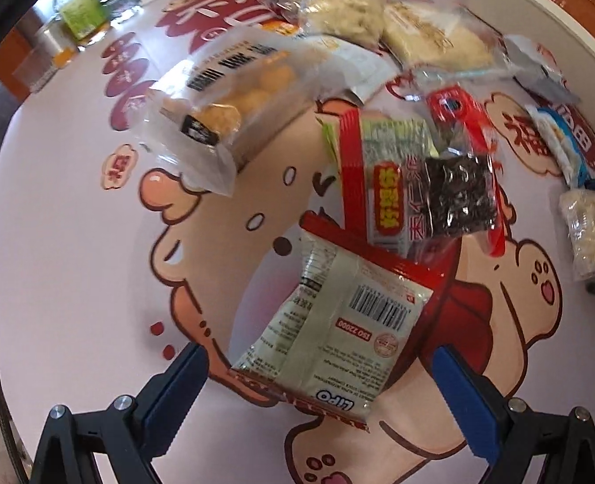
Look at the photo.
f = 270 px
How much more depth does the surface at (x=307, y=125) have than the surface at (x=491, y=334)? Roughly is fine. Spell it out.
four centimetres
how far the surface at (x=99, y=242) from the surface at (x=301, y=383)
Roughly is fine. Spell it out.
fifteen centimetres
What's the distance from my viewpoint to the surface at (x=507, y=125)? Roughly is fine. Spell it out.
fifteen centimetres
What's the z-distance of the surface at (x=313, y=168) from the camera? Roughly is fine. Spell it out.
fifteen centimetres
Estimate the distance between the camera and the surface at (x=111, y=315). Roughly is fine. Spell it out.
thirteen centimetres
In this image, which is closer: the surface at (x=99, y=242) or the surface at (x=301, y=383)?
the surface at (x=301, y=383)
